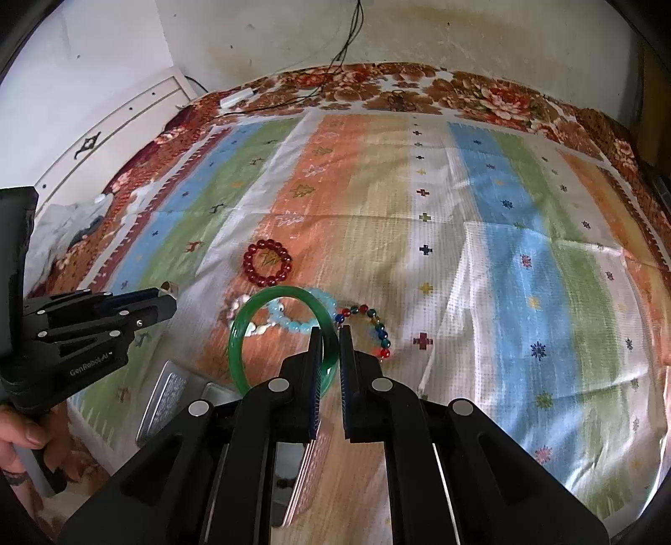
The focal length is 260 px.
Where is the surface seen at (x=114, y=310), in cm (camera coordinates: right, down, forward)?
(-14.0, 2.3, 11.8)

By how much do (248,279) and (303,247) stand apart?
0.081 m

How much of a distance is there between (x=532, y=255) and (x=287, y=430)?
355mm

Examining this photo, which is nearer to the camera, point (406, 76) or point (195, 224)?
point (195, 224)

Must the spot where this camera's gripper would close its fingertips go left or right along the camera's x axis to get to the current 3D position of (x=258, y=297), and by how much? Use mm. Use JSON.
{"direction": "left", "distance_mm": 44}

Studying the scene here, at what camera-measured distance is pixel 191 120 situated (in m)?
0.775

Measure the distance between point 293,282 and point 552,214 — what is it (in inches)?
16.99

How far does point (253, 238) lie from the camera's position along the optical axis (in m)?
0.351

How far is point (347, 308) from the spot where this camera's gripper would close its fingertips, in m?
0.143

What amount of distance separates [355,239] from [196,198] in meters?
0.337

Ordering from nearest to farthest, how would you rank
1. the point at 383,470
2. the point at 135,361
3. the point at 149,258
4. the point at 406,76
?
the point at 383,470, the point at 135,361, the point at 149,258, the point at 406,76

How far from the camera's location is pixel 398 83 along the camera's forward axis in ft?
2.200

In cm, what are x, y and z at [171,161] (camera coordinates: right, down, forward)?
(-48.7, -33.7, 60.3)

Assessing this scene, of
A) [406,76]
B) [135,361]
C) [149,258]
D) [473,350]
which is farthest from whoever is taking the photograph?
[406,76]

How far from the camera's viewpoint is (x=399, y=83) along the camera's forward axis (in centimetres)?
67.0

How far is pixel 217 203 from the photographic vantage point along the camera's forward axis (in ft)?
1.366

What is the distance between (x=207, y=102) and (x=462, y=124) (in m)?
0.977

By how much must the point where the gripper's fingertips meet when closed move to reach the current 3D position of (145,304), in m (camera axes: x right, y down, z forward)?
(-0.131, -0.016, 0.013)

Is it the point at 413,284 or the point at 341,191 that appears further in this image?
the point at 341,191

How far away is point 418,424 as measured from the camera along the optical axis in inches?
2.24

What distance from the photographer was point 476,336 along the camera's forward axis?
0.749 feet

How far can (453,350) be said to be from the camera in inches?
8.82

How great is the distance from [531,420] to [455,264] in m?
0.198

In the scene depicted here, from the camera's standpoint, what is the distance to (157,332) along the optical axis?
0.267m

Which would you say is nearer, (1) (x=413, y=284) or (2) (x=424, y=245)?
(1) (x=413, y=284)

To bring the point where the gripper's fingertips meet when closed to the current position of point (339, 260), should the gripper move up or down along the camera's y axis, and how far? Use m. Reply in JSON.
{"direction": "up", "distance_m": 0.053}

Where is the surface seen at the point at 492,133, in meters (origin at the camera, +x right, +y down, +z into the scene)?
(0.398, -0.357, 0.489)
